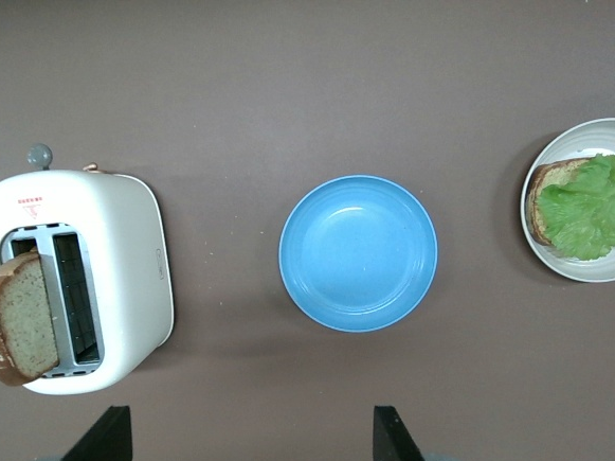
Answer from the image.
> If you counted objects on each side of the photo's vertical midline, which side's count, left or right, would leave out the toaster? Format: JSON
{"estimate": "right"}
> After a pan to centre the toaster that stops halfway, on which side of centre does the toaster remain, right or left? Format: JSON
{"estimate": "left"}
